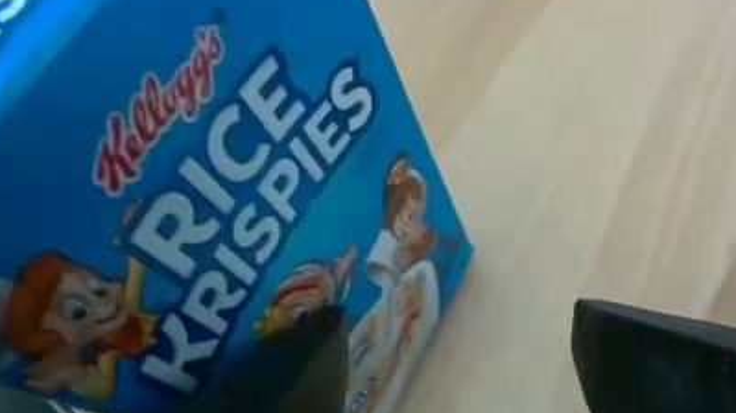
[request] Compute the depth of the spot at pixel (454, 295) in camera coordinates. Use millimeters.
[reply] 164 millimeters
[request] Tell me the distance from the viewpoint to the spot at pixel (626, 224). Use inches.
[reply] 6.3 inches
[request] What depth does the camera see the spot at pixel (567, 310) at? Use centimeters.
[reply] 15.3 centimeters
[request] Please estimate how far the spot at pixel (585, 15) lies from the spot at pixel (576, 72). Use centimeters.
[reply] 2.6 centimeters
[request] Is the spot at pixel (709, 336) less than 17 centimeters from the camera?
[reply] yes
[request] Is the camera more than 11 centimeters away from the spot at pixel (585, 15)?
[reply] yes
